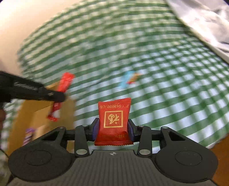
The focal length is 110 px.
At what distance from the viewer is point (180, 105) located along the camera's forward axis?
0.282m

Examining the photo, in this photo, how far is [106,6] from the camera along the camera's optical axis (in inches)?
18.36

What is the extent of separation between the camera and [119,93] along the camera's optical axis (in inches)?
16.11

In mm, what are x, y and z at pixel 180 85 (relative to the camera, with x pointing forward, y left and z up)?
(330, -243, 36)

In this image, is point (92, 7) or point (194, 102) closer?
point (194, 102)

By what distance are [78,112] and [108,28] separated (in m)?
0.454

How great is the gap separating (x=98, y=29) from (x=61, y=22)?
0.827ft

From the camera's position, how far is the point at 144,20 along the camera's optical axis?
0.495 m

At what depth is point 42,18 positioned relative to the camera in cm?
50.0

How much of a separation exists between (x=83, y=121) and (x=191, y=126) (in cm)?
35.1

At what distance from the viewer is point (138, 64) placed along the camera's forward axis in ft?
1.608

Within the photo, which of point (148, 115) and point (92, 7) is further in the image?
point (92, 7)

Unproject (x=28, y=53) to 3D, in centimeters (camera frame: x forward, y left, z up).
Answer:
(53.3, 59.9, 30.3)

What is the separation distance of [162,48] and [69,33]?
21.58 inches

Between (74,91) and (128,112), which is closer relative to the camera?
(128,112)

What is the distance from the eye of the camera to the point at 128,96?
38.5 centimetres

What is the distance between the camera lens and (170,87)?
1.126ft
